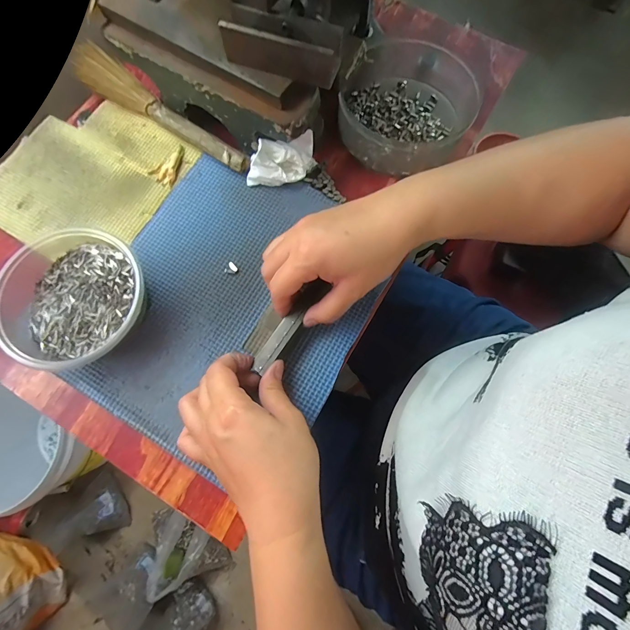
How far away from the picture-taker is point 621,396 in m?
0.151

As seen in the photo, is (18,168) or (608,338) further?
(18,168)

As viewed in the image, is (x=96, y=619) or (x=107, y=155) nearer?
(x=107, y=155)

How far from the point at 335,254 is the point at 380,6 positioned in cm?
39.7

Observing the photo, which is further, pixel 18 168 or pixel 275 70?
pixel 18 168

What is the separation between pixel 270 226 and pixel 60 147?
0.243m

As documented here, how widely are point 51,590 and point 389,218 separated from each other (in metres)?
0.935

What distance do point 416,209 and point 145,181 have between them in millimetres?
272

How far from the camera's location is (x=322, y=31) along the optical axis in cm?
24.6

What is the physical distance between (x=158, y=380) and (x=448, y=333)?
341 millimetres

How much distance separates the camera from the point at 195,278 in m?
0.307

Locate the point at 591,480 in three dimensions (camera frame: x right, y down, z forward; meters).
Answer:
(0.124, 0.074, 0.145)

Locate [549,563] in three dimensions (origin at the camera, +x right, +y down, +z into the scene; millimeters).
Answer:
(100, 106, 139)

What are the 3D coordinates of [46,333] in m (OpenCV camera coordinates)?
(-0.218, 0.015, 0.265)

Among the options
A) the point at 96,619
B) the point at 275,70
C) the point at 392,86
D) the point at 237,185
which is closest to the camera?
the point at 275,70

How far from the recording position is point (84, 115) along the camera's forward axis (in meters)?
0.359

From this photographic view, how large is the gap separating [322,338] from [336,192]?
0.495 ft

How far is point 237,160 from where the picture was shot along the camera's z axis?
317mm

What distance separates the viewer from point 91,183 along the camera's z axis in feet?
1.092

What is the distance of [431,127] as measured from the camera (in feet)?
1.163

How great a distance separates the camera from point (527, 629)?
0.423 ft

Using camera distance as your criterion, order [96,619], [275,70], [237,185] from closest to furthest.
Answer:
1. [275,70]
2. [237,185]
3. [96,619]

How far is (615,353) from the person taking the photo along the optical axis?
0.158m
